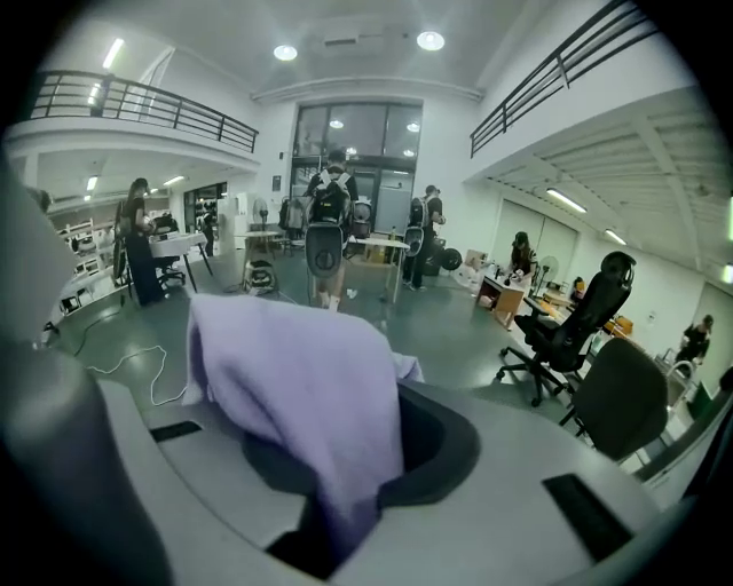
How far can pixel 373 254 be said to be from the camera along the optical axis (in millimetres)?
4252

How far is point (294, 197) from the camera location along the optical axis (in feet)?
15.617

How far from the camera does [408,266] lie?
9.942ft

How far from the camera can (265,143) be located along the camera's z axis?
3.970m

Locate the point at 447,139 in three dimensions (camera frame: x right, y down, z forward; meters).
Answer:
(2.193, -4.003, 3.412)

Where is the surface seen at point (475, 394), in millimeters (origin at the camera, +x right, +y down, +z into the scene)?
(816, 754, 1020)

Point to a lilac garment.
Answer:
(299, 382)

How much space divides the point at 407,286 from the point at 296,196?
14.759 feet

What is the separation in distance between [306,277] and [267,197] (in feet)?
12.307

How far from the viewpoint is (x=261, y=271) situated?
2.378 meters

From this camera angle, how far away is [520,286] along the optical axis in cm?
205.0

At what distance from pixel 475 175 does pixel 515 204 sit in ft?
6.048

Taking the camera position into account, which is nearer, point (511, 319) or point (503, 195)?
point (511, 319)

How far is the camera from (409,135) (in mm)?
3743

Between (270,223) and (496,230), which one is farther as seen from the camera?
(270,223)

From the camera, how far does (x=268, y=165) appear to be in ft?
13.888

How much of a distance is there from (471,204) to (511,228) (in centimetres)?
143.1

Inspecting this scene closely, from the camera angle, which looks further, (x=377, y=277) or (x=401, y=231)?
(x=401, y=231)
